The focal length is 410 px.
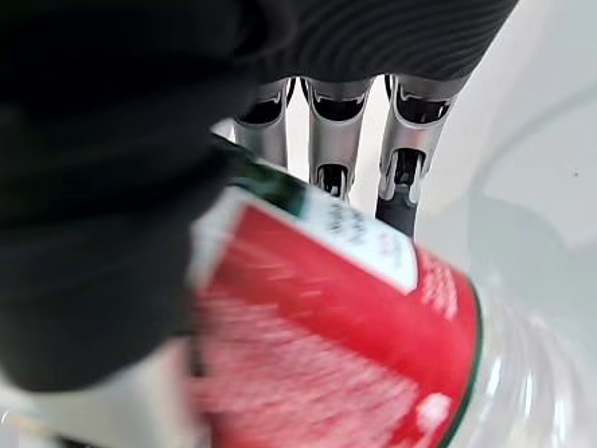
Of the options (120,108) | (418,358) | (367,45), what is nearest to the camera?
(120,108)

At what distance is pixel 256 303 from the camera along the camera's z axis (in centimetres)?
8.2

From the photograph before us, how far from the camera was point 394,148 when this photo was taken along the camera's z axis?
0.13 m

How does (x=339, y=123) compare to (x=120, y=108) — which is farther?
(x=339, y=123)

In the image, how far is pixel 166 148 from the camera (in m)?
0.06

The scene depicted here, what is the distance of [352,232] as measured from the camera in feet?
0.31

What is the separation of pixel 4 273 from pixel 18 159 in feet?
0.06

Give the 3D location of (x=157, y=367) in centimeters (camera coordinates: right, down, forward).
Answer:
(-2.5, 2.5, 7.3)

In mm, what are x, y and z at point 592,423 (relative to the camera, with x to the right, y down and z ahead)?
(105, 72, 144)

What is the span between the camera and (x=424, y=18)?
0.06 m

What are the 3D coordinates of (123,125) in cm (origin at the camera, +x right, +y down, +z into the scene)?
(-2.1, -1.2, 4.8)

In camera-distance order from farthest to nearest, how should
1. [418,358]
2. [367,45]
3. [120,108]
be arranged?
1. [418,358]
2. [367,45]
3. [120,108]

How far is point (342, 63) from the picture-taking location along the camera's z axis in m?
0.07

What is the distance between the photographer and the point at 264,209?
8.6 cm

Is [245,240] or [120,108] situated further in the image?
[245,240]

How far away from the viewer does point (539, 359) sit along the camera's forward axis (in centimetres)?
13.5

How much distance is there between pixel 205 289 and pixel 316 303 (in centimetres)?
2.3

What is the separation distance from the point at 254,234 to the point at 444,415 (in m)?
0.06

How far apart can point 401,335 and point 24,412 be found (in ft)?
0.25

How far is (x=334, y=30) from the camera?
0.06m

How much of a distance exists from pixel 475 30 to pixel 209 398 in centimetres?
8.7
